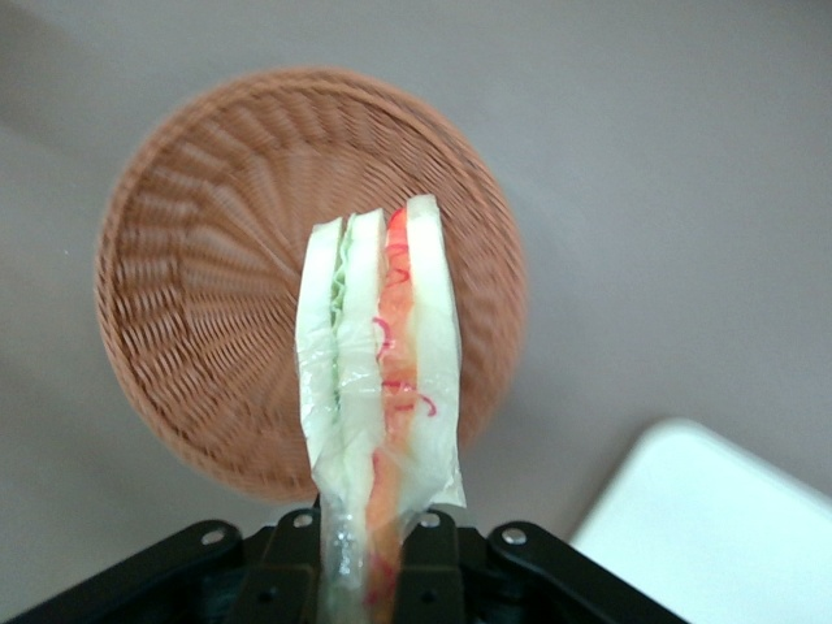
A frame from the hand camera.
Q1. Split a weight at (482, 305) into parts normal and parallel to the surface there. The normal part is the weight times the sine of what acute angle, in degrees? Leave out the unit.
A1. 33

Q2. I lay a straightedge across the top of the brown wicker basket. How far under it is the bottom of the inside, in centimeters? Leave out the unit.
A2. 4.8

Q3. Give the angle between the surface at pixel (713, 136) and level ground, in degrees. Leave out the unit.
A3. 0

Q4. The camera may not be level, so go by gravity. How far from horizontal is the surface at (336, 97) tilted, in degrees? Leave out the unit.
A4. 63

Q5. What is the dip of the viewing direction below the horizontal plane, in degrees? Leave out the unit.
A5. 82

